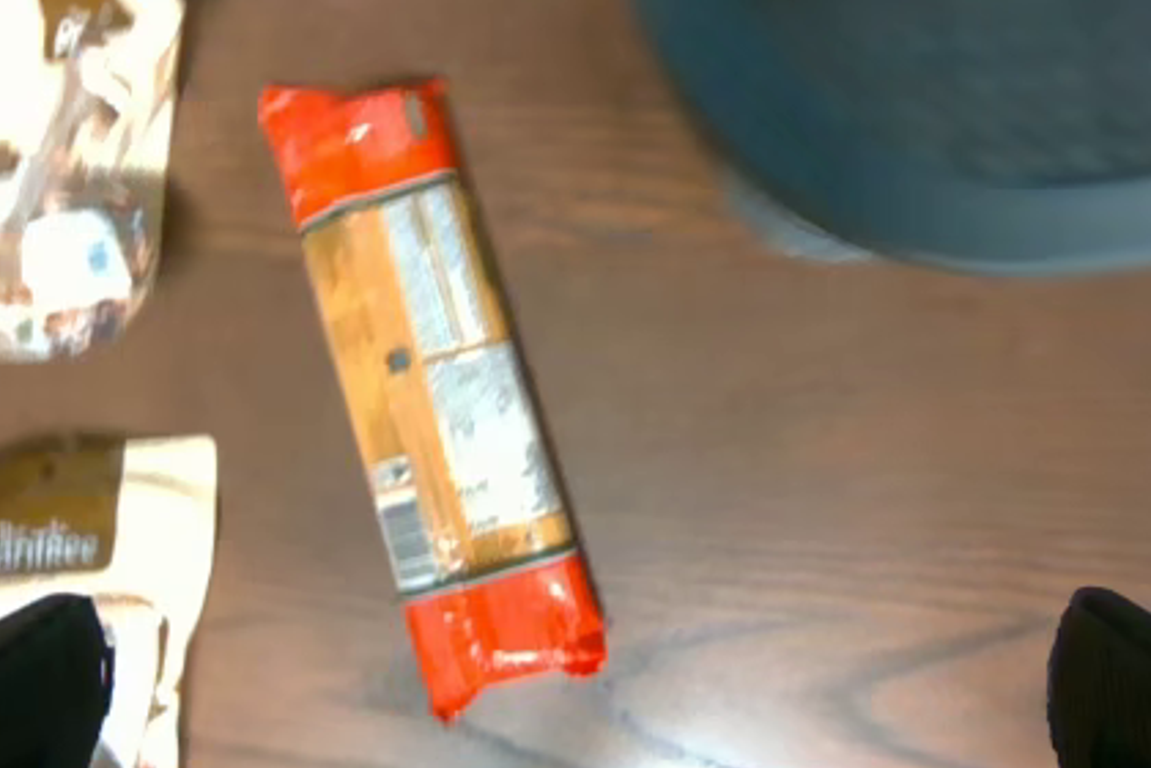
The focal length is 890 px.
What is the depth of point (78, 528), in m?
0.419
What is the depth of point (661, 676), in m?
0.419
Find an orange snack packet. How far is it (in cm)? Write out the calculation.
Pixel: (439, 442)
Endpoints: (347, 92), (520, 675)
Size in the image = √((520 - 347)² + (675 - 92)²) = 608 px
Physical size ≈ 28.1 cm
Distance = focal length · physical size / size in the image = 890 · 28.1 / 608 = 41.1 cm
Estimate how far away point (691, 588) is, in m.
0.421
